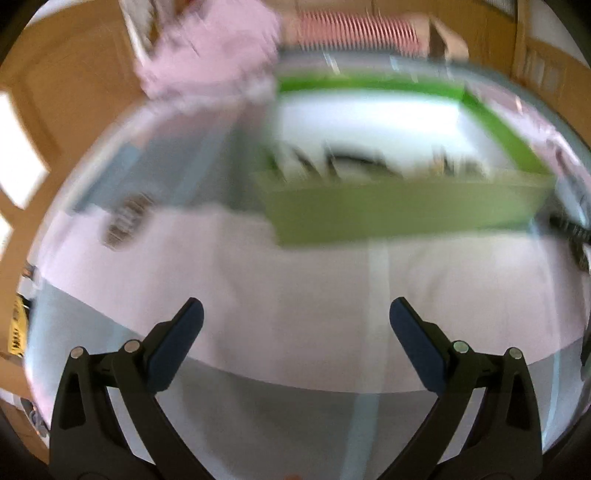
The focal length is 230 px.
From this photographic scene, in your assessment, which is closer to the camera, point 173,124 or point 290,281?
point 290,281

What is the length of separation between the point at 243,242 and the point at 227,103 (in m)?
0.338

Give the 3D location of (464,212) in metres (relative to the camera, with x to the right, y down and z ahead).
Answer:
(0.126, -0.017, 0.135)

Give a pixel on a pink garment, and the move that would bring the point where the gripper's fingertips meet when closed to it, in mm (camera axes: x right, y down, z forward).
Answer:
[207, 63], offset (-201, -426, 250)

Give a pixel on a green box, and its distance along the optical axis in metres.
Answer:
[399, 211], 0.136 metres

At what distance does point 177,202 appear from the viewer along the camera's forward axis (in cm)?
22.9

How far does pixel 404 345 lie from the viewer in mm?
86

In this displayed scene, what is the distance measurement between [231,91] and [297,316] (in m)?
0.487

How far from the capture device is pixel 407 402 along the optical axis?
0.104 meters

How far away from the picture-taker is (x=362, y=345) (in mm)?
133

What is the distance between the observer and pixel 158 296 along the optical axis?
0.166 meters

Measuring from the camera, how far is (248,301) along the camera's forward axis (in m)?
0.158

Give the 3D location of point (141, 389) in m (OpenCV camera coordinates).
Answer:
(-0.045, 0.045, 0.043)

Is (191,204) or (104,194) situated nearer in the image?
(191,204)

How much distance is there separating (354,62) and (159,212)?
617mm

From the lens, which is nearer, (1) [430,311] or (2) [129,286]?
(1) [430,311]

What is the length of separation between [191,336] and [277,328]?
0.224 feet

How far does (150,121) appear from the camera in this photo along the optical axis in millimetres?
420

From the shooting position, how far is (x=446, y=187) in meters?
0.116
